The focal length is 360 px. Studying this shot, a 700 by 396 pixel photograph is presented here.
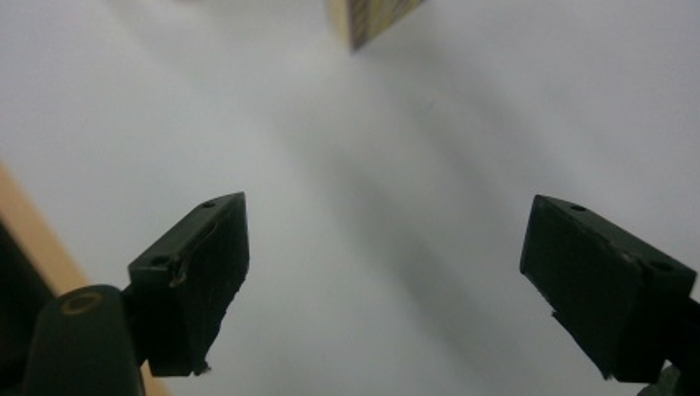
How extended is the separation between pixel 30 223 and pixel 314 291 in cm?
17.0

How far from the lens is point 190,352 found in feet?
0.223

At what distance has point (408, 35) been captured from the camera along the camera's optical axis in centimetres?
20.4

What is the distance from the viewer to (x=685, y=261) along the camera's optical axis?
187mm

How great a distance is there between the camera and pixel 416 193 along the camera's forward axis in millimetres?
197

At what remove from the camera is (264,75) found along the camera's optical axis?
0.676ft

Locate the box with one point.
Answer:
(375,18)

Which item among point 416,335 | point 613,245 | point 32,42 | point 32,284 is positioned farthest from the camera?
point 32,284

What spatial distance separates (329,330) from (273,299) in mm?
35

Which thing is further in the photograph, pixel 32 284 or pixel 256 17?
pixel 32 284

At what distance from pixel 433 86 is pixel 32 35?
0.241m

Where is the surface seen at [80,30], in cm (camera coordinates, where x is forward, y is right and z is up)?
(21.4, -16.2, 10.1)

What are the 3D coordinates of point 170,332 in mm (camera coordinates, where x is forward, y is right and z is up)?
(66, -33, -25)

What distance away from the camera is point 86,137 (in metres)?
0.208

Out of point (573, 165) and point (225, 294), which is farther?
point (573, 165)

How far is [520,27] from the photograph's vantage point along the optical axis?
20.1 centimetres

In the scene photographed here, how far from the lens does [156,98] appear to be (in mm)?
208

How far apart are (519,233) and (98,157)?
0.241 m
